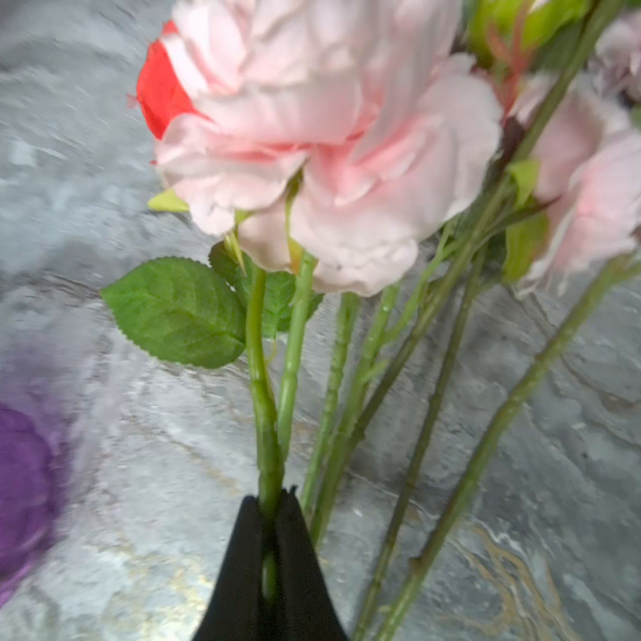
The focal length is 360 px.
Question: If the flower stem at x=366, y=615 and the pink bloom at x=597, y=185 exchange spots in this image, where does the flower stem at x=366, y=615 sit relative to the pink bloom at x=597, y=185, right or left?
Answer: right

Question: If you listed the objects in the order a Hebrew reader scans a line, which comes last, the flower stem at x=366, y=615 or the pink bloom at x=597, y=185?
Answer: the flower stem

